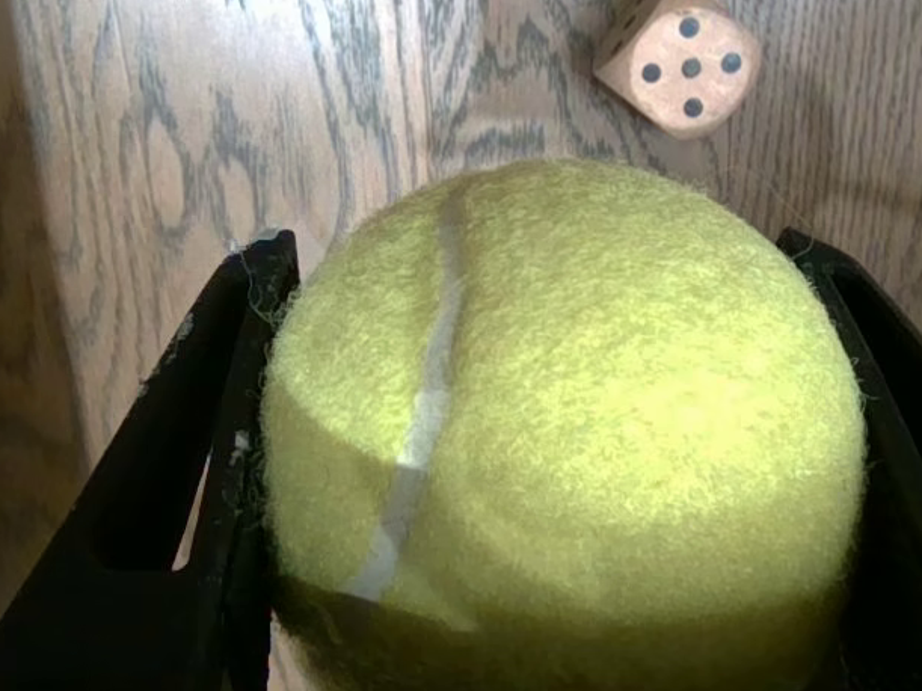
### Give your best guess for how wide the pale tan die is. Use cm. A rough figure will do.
Somewhere near 6 centimetres.

